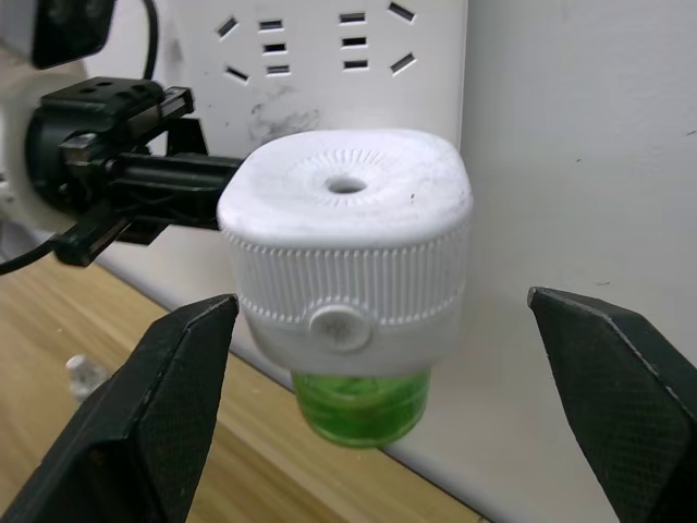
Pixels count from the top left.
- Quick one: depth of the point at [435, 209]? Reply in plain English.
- About 8.2 centimeters.
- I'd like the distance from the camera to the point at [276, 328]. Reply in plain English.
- Approximately 9.2 centimeters.
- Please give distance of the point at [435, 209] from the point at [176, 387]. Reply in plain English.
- Estimated: 5.6 centimeters.
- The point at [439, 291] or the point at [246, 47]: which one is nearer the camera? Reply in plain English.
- The point at [439, 291] is nearer the lens.
